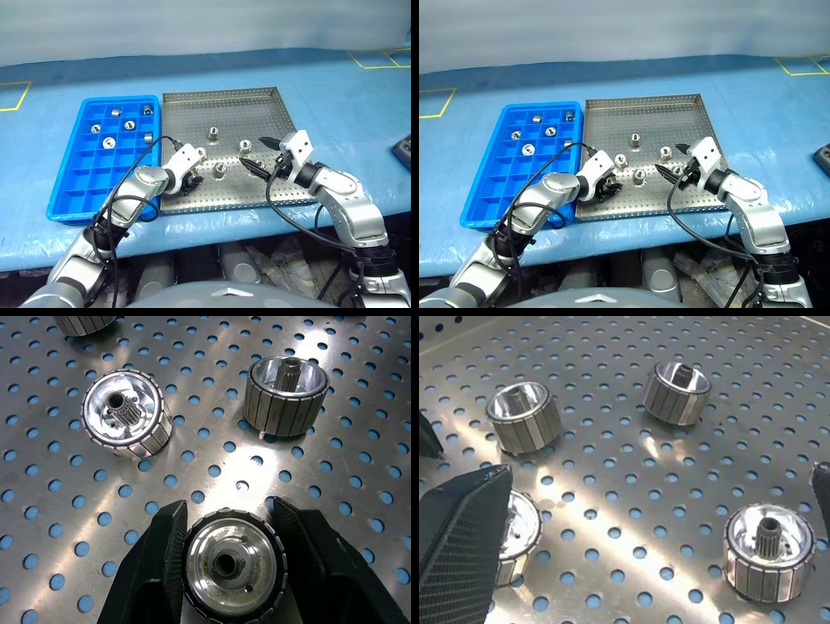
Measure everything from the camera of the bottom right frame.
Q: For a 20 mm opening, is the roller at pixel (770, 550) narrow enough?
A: no
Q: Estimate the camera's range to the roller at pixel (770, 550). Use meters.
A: Depth: 0.191 m.
